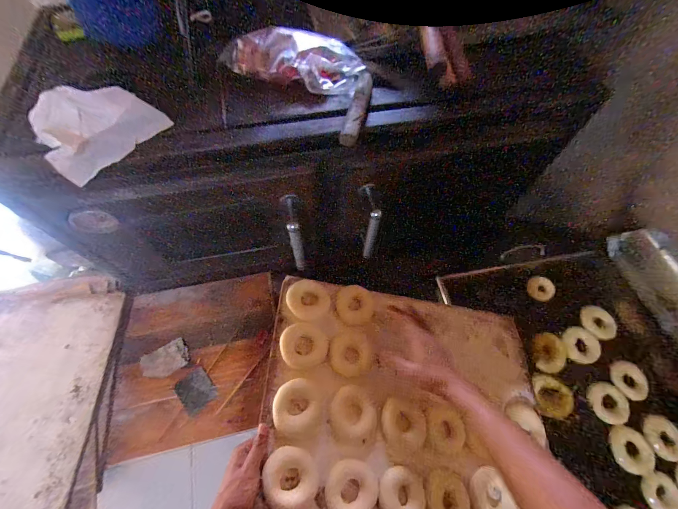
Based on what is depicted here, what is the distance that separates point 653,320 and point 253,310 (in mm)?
1120

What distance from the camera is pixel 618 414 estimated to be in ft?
2.331

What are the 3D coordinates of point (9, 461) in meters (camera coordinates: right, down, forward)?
(-0.775, 0.486, 0.713)

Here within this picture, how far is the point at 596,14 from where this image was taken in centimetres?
60.6

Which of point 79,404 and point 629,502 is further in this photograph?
point 79,404

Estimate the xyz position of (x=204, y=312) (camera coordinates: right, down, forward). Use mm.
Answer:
(-415, 178, 937)

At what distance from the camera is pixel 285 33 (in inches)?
22.85

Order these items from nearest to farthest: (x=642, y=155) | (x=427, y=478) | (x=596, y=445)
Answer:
1. (x=427, y=478)
2. (x=596, y=445)
3. (x=642, y=155)

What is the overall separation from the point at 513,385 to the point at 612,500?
1.011 feet

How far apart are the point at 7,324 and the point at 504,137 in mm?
1414

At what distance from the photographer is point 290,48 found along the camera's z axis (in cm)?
55.2

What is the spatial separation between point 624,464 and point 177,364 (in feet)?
3.722

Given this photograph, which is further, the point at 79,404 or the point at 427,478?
the point at 79,404

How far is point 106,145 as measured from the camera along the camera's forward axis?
55.8cm

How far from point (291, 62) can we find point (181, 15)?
0.225 m

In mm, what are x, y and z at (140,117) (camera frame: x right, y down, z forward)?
(-387, -266, 590)

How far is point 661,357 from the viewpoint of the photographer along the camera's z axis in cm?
77.7

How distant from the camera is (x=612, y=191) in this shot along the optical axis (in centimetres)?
81.8

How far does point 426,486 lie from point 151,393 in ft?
2.502

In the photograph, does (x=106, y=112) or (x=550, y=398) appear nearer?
(x=106, y=112)

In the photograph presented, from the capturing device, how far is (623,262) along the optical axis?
84.1 centimetres

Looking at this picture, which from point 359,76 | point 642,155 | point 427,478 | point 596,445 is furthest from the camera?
point 642,155

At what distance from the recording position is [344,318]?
0.616m
